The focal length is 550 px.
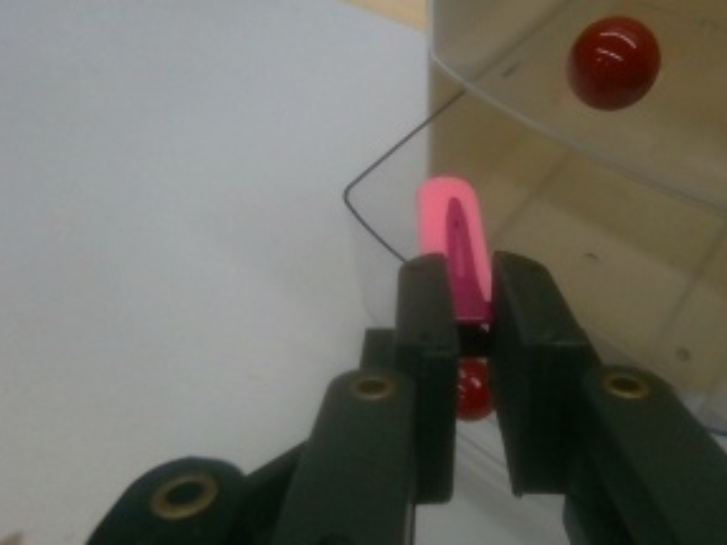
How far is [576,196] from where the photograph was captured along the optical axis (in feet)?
0.785

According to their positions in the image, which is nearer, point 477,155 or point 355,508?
point 355,508

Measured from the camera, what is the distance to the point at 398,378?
0.238 feet

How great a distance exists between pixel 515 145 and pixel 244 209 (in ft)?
0.441

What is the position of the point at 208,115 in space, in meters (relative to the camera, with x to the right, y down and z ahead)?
(-0.086, -0.089, 0.319)

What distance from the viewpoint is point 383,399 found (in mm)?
69

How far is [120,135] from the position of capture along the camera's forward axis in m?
0.315

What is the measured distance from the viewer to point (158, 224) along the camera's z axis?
0.903 feet

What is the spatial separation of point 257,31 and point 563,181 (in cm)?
23.2

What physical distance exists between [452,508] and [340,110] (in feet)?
0.714

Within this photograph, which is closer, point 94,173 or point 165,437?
point 165,437

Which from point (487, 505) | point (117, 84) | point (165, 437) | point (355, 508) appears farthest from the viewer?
point (117, 84)

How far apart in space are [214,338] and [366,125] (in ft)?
0.472

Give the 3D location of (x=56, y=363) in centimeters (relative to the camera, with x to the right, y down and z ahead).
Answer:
(-12.3, 3.7, 23.7)

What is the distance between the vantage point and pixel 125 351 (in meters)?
0.237

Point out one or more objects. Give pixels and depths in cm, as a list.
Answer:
- red knob (616, 62): 9.8 cm

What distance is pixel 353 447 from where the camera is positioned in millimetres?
61

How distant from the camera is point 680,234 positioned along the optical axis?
0.223 metres
